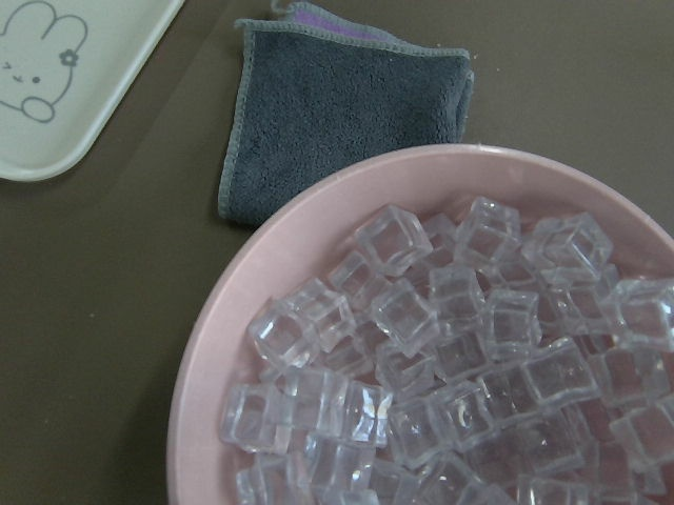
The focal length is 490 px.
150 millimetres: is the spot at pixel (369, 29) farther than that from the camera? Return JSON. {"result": true}
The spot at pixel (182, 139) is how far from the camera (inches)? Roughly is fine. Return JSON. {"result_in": 11}
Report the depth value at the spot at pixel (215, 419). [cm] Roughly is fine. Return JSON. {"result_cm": 18}
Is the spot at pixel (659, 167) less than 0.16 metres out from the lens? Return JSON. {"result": false}
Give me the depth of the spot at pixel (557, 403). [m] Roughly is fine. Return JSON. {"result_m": 0.20}
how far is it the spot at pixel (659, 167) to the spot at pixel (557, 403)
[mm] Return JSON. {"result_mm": 181}
